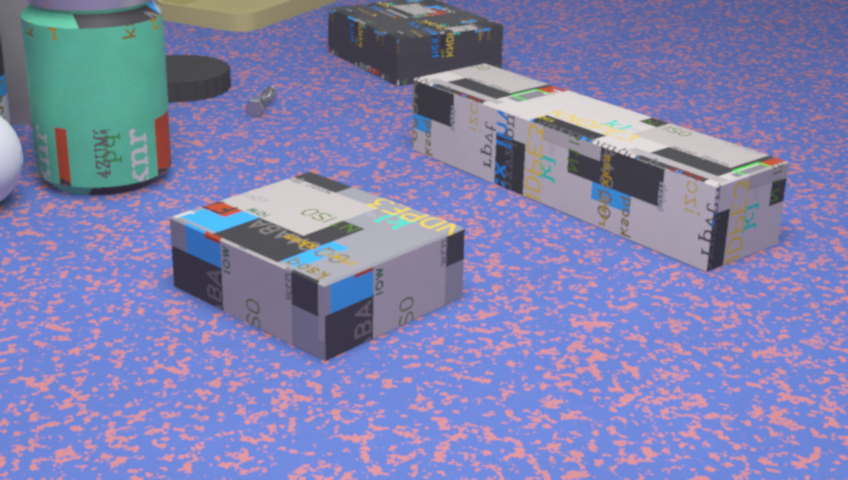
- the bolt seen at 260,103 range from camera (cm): 67
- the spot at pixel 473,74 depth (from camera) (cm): 62
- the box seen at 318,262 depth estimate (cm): 43
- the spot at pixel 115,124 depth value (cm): 55
